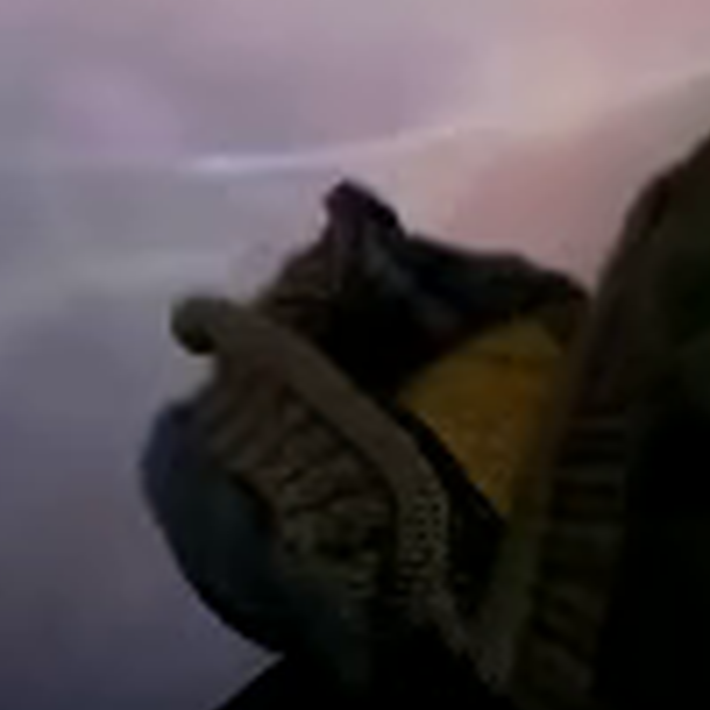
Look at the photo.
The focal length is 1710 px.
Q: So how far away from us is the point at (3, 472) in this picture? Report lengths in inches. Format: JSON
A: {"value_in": 11.9}
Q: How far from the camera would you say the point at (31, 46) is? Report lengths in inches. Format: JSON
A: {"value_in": 11.6}
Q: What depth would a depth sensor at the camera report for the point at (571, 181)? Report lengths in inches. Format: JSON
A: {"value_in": 12.8}
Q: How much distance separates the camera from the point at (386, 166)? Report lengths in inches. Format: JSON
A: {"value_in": 12.4}
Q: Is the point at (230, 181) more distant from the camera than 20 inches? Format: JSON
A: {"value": false}
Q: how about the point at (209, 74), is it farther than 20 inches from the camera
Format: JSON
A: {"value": false}
